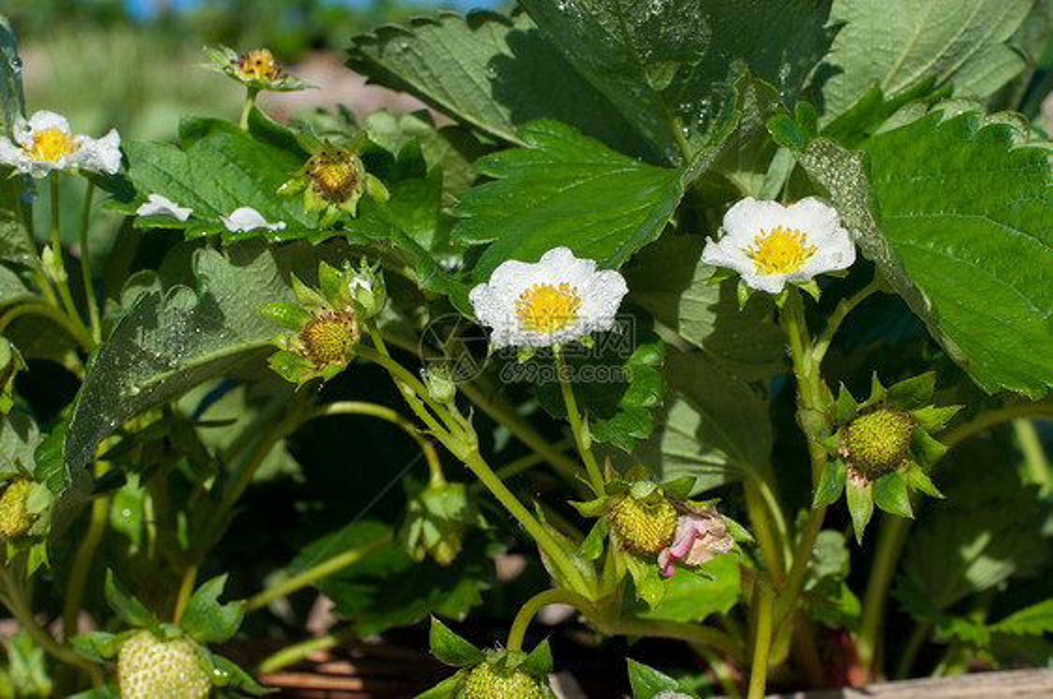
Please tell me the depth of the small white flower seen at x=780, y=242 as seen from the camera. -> 27.5 cm
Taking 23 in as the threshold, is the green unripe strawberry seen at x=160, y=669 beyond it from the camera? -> no
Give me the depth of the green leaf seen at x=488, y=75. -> 33.6 cm
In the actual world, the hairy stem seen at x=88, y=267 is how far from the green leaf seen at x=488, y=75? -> 9.0 cm
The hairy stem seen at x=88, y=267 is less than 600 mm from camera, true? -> yes
